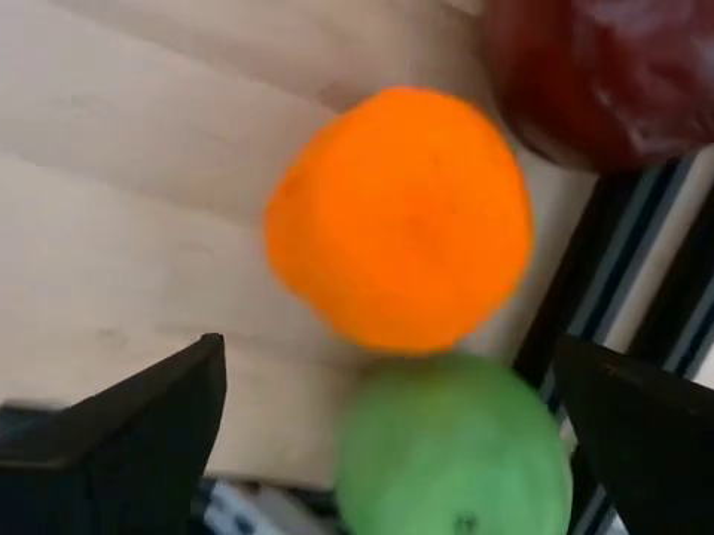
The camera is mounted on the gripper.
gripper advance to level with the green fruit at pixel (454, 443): 1.9 cm.
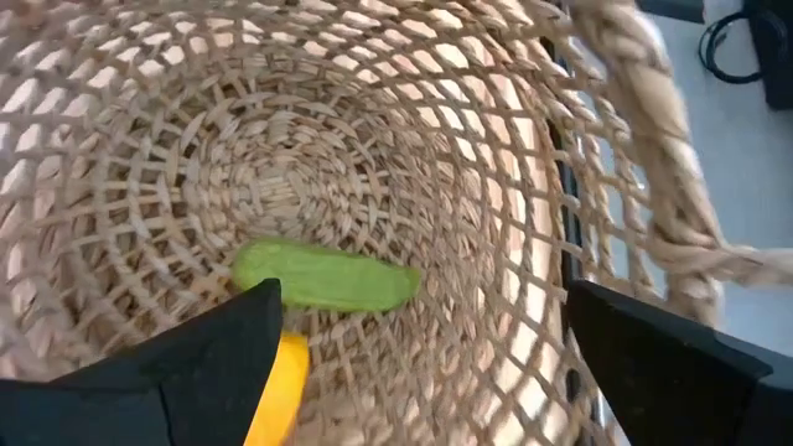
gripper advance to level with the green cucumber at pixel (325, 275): 14.0 cm.
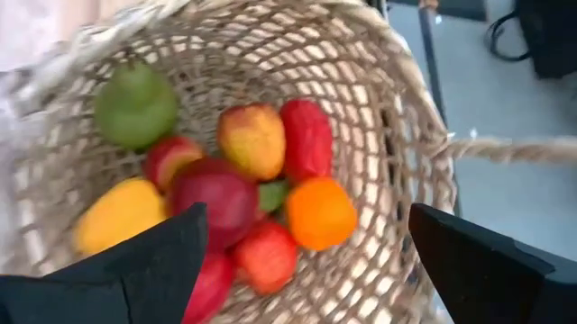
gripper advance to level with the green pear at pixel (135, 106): 17.3 cm.
